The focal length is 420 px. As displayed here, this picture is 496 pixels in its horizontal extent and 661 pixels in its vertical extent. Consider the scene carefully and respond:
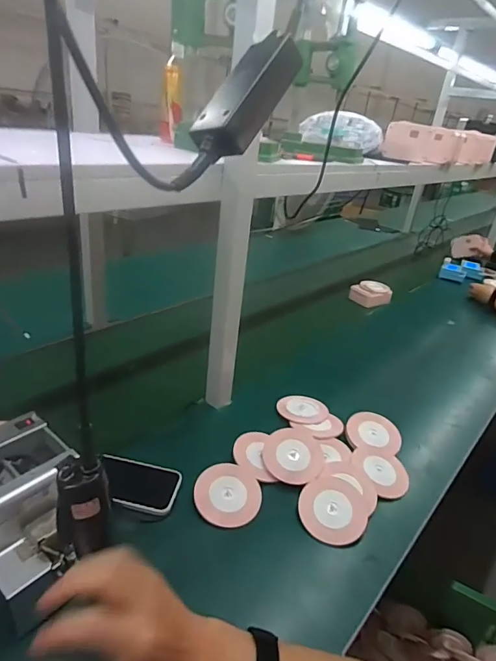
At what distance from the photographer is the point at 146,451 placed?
0.684 metres

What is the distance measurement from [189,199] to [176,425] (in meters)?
0.386

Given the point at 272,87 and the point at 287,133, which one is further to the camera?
the point at 287,133

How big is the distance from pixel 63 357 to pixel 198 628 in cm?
77.8

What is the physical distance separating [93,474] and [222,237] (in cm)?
44.1

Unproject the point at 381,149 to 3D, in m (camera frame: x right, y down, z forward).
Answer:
(0.372, -0.504, 1.177)

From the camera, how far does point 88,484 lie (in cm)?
34.6

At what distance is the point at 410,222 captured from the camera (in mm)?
2106

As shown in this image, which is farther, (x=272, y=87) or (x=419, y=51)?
(x=419, y=51)

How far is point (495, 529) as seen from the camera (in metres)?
1.259

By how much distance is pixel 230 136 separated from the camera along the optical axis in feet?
1.154

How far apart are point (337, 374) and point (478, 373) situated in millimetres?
667

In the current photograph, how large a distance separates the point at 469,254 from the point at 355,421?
133.8 cm

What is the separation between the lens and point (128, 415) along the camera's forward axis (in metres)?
0.757

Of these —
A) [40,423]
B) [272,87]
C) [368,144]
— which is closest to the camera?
[272,87]

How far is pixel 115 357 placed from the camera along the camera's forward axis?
110.0cm

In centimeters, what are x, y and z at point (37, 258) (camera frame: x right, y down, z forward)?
(-44.5, -15.2, 89.2)

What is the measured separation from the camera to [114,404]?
77.8 centimetres

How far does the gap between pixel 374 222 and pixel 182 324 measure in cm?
142.3

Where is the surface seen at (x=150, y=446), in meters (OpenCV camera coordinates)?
(-0.160, 0.191, 0.696)

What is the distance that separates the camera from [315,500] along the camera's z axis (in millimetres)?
635

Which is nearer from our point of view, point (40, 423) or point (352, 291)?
point (40, 423)

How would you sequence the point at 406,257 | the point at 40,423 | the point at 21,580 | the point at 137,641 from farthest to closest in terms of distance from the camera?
the point at 406,257 > the point at 40,423 > the point at 21,580 > the point at 137,641
